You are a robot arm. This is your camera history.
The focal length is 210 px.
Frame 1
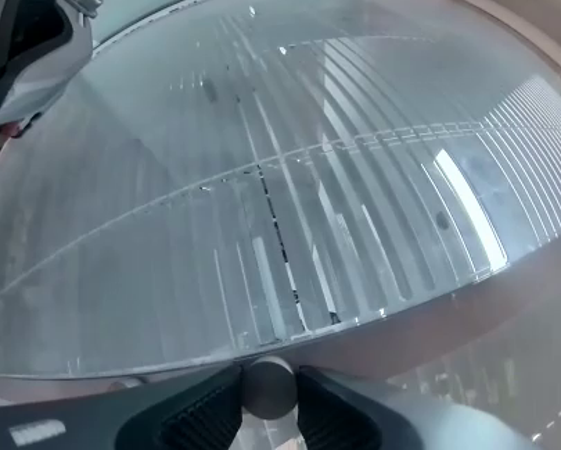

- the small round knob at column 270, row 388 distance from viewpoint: 82 mm
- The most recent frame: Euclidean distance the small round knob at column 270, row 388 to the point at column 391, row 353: 65 mm
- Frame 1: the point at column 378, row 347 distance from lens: 92 mm
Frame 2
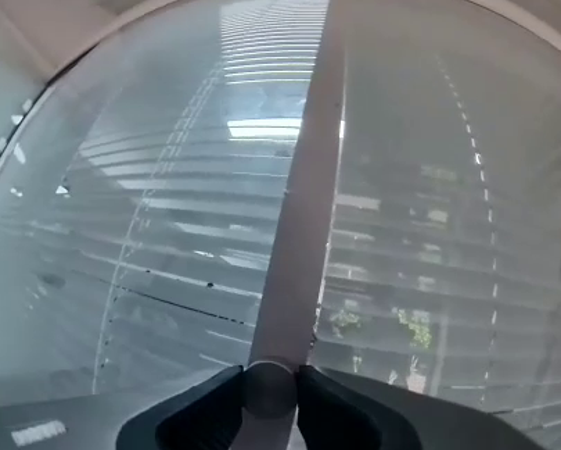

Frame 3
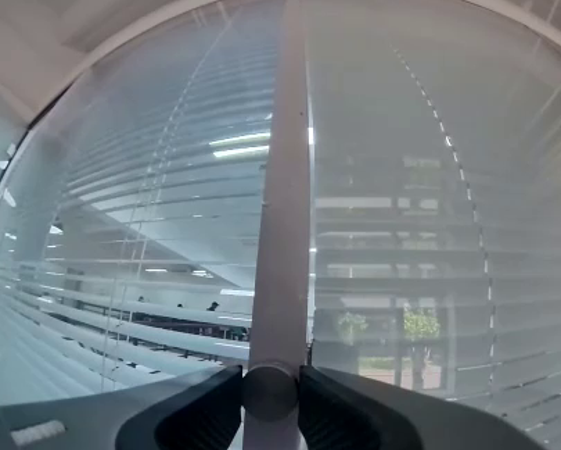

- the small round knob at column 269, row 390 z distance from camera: 84 mm
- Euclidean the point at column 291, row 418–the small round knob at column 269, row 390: 22 mm
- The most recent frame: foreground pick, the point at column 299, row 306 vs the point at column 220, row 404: the point at column 220, row 404
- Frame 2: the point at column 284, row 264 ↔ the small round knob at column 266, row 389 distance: 65 mm
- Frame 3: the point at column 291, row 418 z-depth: 82 mm
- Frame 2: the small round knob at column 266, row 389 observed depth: 83 mm
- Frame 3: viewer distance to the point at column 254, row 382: 85 mm
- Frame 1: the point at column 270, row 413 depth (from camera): 77 mm
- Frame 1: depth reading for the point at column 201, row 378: 66 mm
